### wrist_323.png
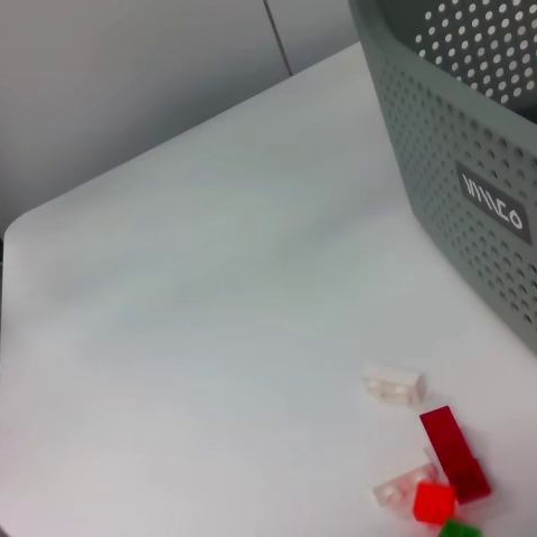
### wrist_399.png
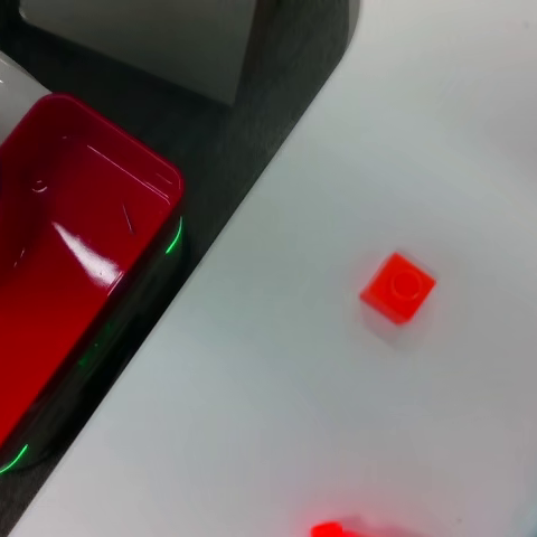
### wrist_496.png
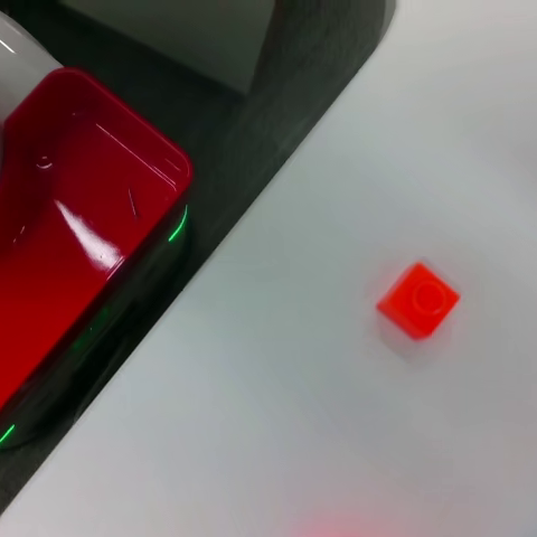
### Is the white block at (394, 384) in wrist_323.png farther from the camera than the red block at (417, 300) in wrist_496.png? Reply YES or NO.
YES

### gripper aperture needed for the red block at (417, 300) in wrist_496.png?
1.6 centimetres

